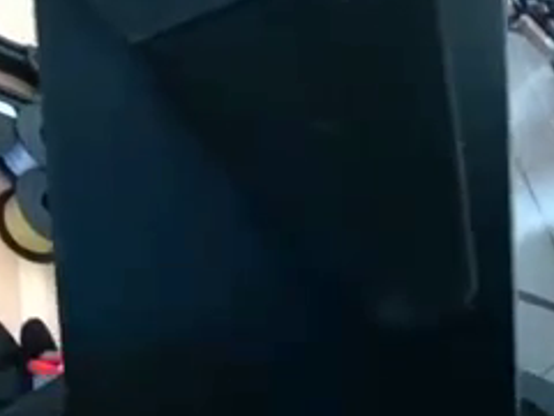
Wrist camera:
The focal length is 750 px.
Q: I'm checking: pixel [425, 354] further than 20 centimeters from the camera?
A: no
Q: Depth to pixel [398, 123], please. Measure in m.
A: roughly 0.080 meters
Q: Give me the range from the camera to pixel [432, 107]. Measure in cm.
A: roughly 8.0 centimeters
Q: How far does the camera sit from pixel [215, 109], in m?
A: roughly 0.081 meters
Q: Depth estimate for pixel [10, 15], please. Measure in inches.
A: roughly 26.3 inches
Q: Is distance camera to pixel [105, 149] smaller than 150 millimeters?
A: yes
